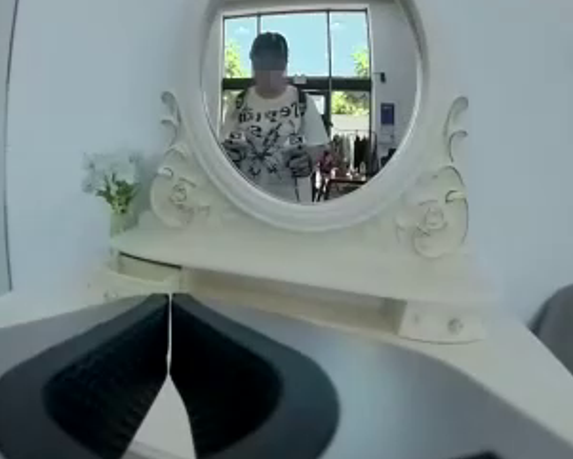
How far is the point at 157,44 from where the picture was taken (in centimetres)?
54.0

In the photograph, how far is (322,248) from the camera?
0.61 meters

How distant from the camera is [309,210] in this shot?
58.9 cm

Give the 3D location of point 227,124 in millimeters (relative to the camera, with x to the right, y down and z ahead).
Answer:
(-118, -224, 592)

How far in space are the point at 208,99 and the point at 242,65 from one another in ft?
0.36

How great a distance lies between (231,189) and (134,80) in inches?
14.72

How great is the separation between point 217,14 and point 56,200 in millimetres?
714

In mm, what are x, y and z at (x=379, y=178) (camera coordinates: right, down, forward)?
(181, -92, 582)

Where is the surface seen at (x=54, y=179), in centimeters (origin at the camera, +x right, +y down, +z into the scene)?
(-67.6, -11.7, 66.0)

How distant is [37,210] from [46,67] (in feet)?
1.58

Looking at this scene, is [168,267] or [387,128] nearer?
[168,267]

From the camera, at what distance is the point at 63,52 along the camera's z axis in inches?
21.55

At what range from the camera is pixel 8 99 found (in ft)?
1.96

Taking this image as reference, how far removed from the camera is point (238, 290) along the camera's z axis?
61.3cm

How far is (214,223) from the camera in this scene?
2.012 feet

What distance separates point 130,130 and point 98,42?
28.1cm

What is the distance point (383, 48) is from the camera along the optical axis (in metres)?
0.55

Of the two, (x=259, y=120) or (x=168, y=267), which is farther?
(x=259, y=120)

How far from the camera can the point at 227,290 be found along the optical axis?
0.61m

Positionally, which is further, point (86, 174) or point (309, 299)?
point (309, 299)

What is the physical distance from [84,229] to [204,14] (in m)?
0.67
